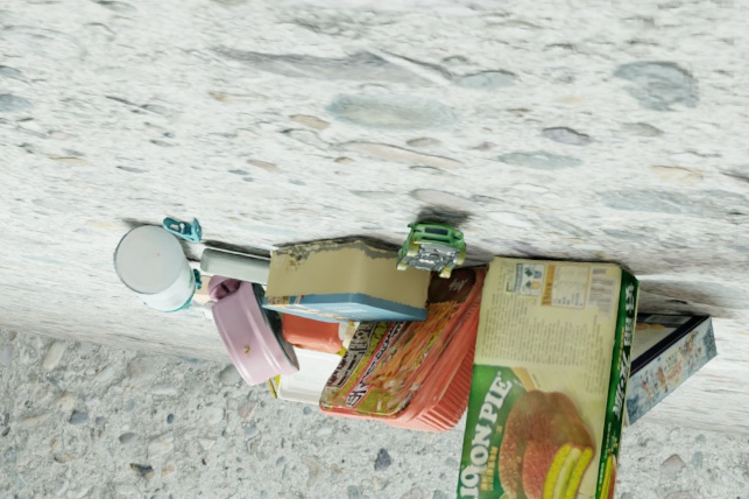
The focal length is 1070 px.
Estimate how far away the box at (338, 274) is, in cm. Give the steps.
Opposite edges: (268, 275), (430, 283)
Real size across the view ≈ 14.7 cm
Apparent size = √((430 − 268)² + (283 − 275)²) = 162 px
Distance from the camera = focal length × real size / apparent size = 1070 × 14.7 / 162 = 97.1 cm
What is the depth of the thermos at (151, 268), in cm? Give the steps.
Opposite edges: (119, 240), (190, 303)
Real size across the view ≈ 9.9 cm
Apparent size = √((190 − 119)² + (303 − 240)²) = 95 px
Distance from the camera = focal length × real size / apparent size = 1070 × 9.9 / 95 = 111.5 cm
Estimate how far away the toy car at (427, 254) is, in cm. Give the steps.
Opposite edges: (399, 250), (465, 250)
Real size across the view ≈ 5.0 cm
Apparent size = 465 − 399 = 66 px
Distance from the camera = focal length × real size / apparent size = 1070 × 5.0 / 66 = 81.1 cm
